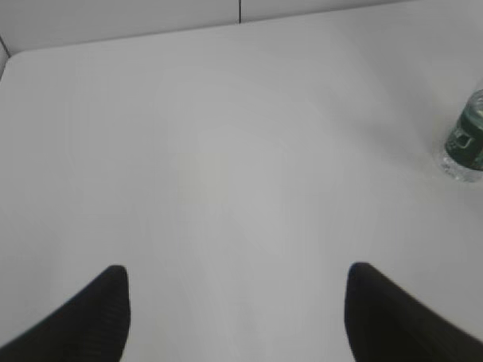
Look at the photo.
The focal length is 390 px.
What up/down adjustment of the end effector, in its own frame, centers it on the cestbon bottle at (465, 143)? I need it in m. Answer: down: 0.034
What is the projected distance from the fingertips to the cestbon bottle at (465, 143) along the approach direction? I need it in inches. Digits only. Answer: 11.4
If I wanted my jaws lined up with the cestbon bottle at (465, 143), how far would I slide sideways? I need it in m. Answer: right: 0.236
